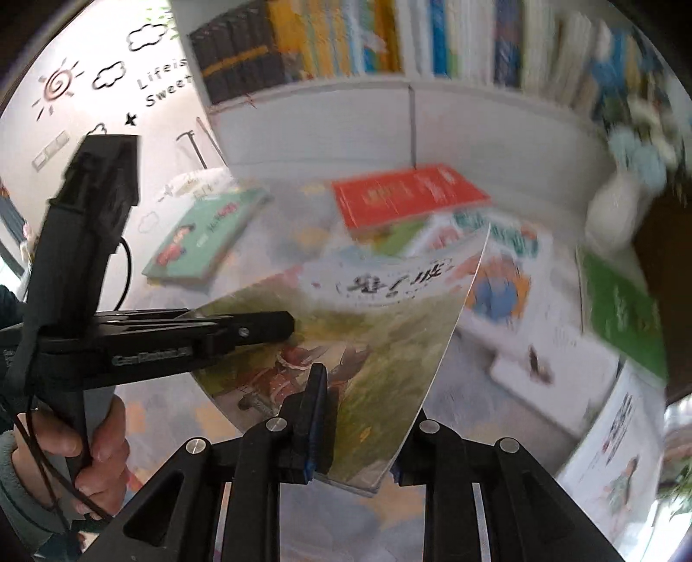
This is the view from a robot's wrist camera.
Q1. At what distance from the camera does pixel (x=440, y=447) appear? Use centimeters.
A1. Roughly 6.4 centimeters

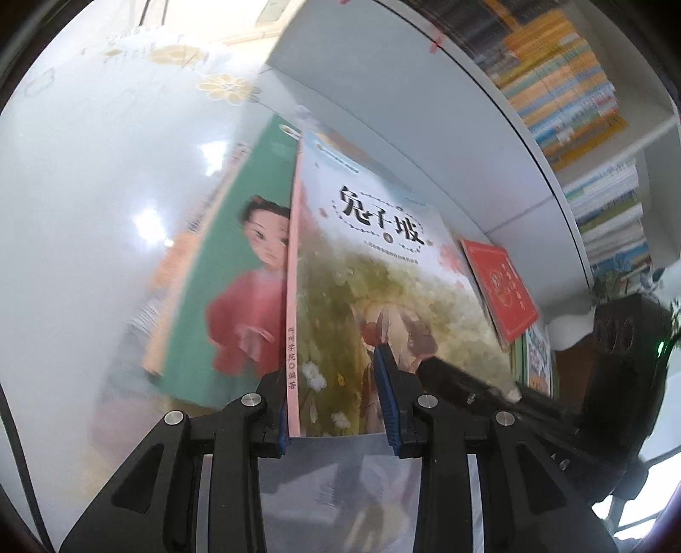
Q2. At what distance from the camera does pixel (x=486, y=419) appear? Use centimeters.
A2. Roughly 6.7 centimeters

